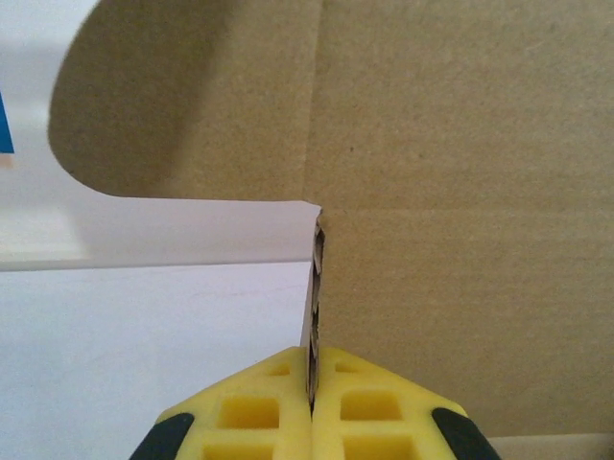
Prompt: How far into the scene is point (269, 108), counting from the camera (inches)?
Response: 2.4 in

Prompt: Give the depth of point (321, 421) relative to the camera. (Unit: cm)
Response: 6.1 cm

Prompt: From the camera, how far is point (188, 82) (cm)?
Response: 5.5 cm

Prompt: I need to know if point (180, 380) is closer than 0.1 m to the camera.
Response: no

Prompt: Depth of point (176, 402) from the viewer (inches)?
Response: 10.6 in

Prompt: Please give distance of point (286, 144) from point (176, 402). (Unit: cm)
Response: 26.3 cm

